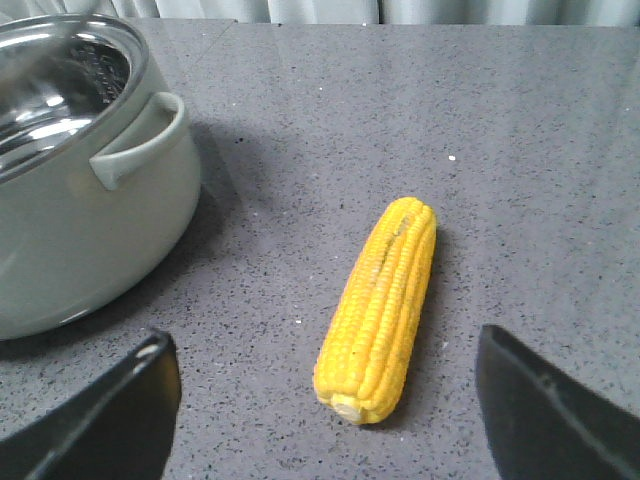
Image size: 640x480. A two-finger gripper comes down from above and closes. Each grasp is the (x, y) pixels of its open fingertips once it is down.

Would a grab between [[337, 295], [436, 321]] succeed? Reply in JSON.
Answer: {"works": true}

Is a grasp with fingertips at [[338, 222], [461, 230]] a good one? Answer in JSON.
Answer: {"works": false, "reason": "off_balance"}

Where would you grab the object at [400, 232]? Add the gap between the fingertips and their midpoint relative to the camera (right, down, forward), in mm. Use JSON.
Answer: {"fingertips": [[335, 292], [440, 315]], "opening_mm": 68, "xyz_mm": [40, 47, 311]}

